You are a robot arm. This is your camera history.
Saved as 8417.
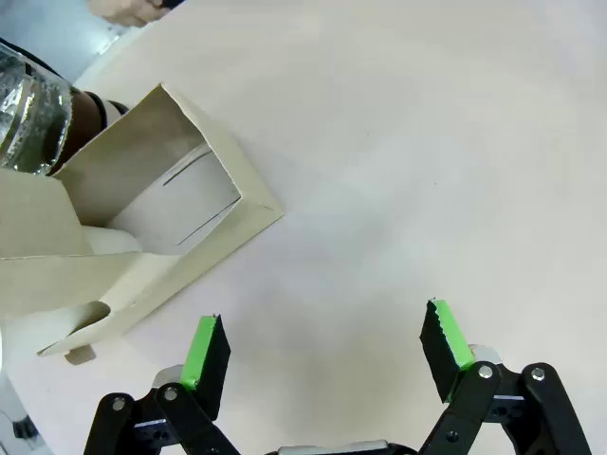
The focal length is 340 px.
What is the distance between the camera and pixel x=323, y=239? Roughly 9.3 inches.
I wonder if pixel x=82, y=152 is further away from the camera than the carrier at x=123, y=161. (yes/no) No.
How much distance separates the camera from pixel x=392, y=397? Roughly 8.8 inches.
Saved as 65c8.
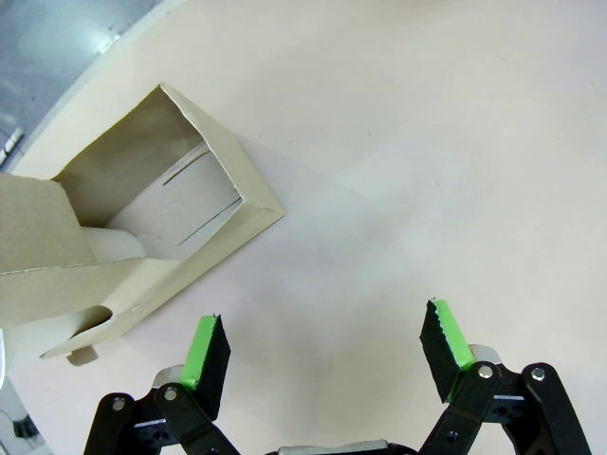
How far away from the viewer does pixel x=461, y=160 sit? Roughly 8.9 inches.
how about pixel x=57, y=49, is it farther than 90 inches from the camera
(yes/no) No.
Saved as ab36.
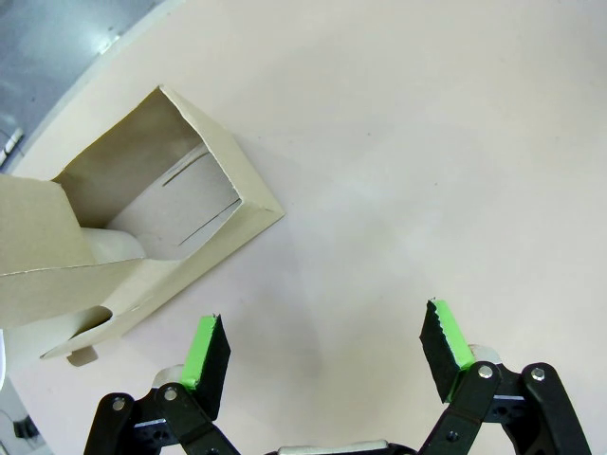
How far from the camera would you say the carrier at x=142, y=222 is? Roughly 10.1 inches.
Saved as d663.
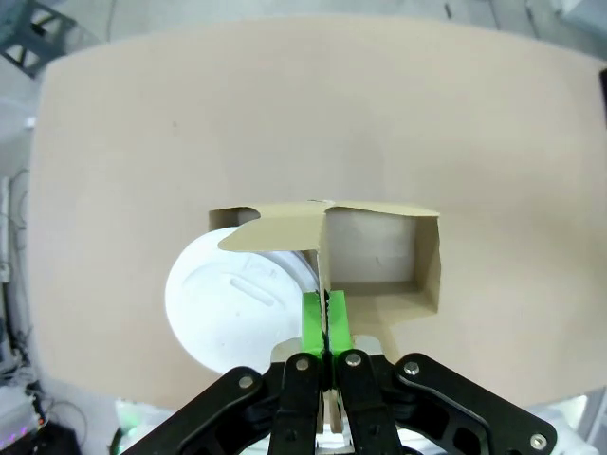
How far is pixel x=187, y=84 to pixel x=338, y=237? Roughly 12.3 inches.
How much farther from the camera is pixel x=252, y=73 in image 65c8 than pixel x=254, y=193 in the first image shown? 2.1 inches.
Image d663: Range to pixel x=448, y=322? Roughly 16.9 inches.
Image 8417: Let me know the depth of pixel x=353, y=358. Roughly 9.0 inches.
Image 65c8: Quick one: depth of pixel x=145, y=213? Roughly 10.1 inches.
